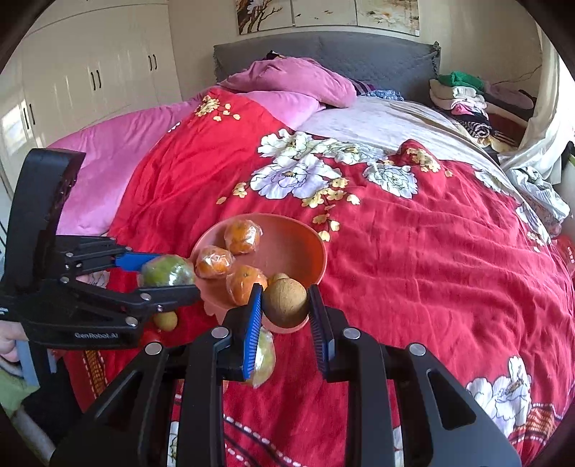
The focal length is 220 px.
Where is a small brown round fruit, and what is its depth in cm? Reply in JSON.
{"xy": [286, 301], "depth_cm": 10.5}
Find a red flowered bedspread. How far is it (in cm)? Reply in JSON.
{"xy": [431, 251], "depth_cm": 22.6}
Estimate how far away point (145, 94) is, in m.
1.700
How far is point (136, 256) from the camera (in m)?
0.167
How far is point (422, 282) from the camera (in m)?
0.196
